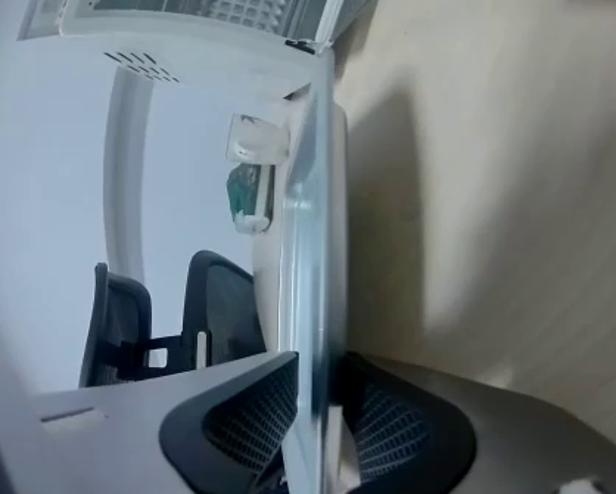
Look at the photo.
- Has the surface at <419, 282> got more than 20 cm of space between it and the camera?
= No
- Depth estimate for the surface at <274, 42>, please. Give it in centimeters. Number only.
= 15.1
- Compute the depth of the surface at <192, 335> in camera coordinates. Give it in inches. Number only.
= 12.9
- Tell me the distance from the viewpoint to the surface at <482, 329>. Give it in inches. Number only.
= 2.7
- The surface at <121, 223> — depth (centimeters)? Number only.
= 108.1
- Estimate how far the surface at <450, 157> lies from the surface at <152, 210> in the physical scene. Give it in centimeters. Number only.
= 141.0
